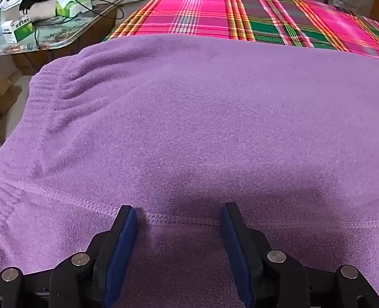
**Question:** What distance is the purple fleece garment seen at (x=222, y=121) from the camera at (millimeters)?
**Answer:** Roughly 158 mm

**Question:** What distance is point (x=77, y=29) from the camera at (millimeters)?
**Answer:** Roughly 624 mm

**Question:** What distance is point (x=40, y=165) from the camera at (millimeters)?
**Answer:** Roughly 136 mm

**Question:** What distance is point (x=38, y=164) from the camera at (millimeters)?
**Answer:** Roughly 136 mm

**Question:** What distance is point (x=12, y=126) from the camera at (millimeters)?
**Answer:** Roughly 1185 mm

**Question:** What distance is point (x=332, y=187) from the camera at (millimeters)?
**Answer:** Roughly 126 mm

